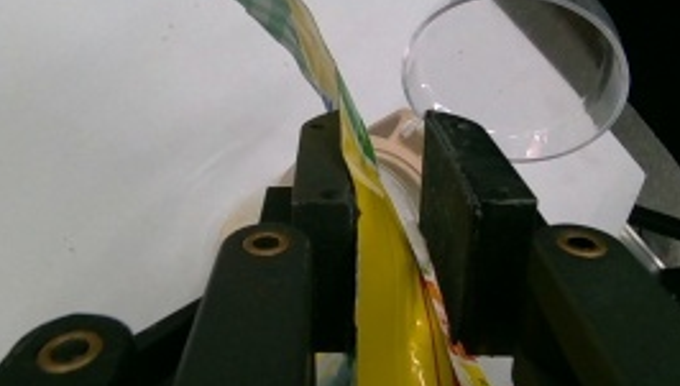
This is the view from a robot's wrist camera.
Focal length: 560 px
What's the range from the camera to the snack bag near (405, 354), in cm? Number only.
8.1
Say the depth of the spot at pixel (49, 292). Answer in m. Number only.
0.246
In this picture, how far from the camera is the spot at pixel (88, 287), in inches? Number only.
10.0
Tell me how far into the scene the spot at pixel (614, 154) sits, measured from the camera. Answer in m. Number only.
0.451
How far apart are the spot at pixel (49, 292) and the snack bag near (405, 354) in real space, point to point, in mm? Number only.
216
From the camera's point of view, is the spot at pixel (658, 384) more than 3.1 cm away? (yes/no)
Yes
